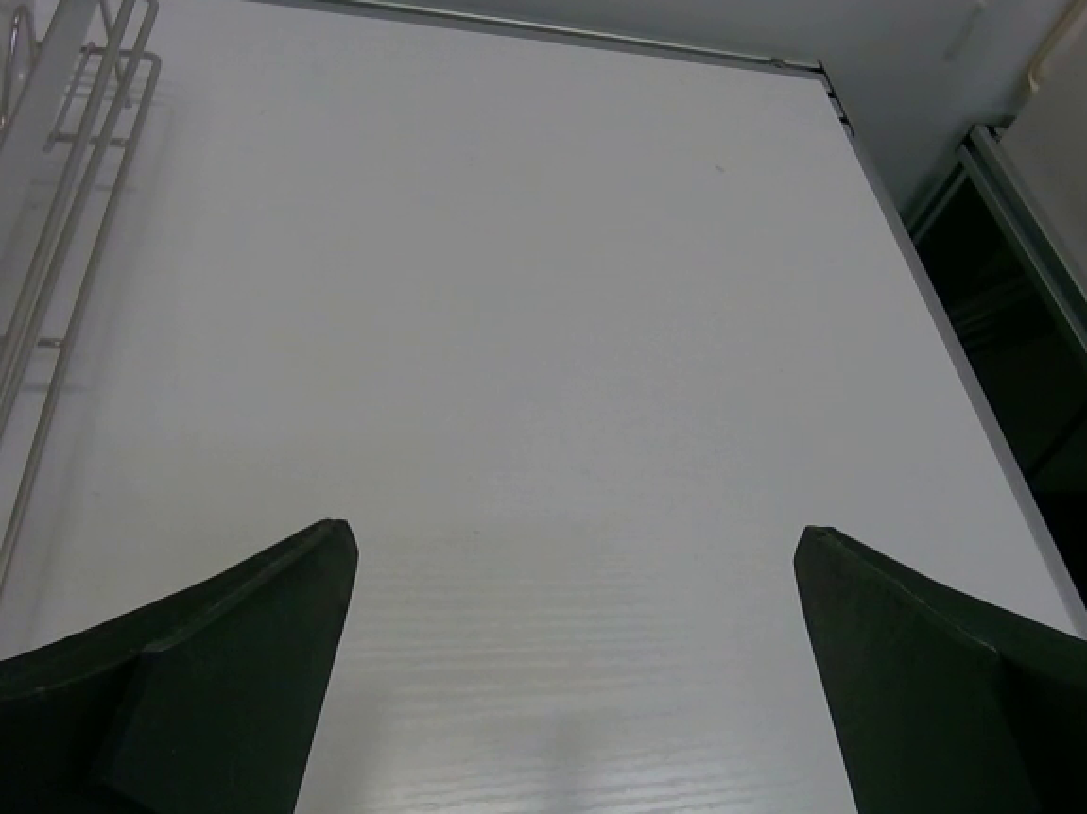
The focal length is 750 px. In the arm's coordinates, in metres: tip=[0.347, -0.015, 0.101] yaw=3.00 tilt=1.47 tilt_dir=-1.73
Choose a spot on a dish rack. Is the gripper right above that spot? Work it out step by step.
Dish rack: pixel (89, 119)
Going straight down, the gripper lands at: (515, 709)
Error right in the image ~ -0.189 m
Error up in the image ~ 0.216 m
Image right, in the arm's axes = (cos(yaw), sin(yaw)) = (cos(3.00), sin(3.00)) = (-0.990, 0.141)
Image up, in the arm's axes = (-sin(yaw), cos(yaw)) = (-0.141, -0.990)
Move = error right * image right + error up * image up = -0.189 * (-0.990, 0.141) + 0.216 * (-0.141, -0.990) = (0.157, -0.240) m
Target = tip + move = (0.347, -0.015) + (0.157, -0.240) = (0.504, -0.255) m
Distance to move = sqrt(0.157**2 + (-0.240)**2) = 0.287 m
Lined up (within 0.02 m)? 0.287 >= 0.02, so no
